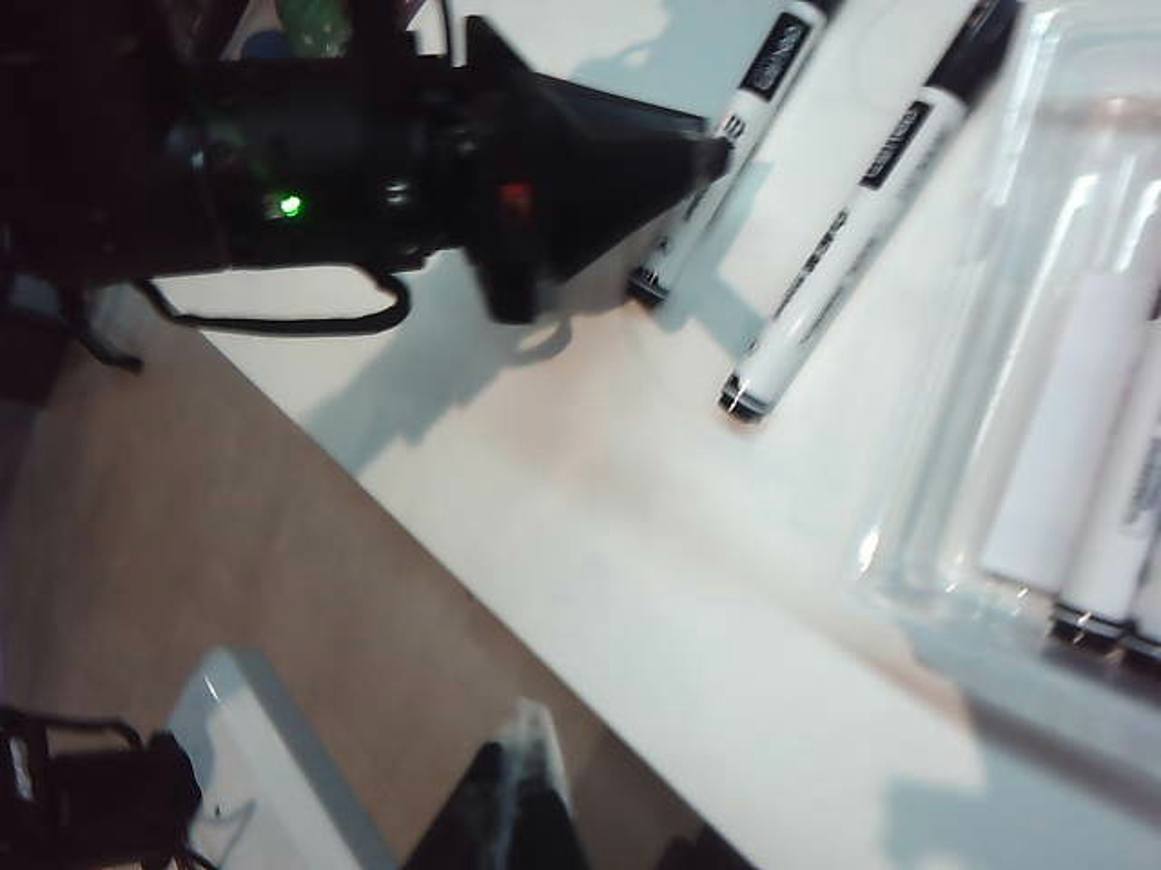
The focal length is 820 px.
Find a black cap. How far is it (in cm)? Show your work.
Position in the image: (973, 58)
Edges: (958, 33), (1002, 61)
Size in the image = sqrt((1002 - 958)**2 + (61 - 33)**2) = 52 px
True size ~ 1.5 cm
Distance = focal length * true size / size in the image = 820 * 1.5 / 52 = 23.7 cm
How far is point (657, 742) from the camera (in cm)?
27.9
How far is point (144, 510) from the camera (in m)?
2.11
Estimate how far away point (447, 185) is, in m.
0.22
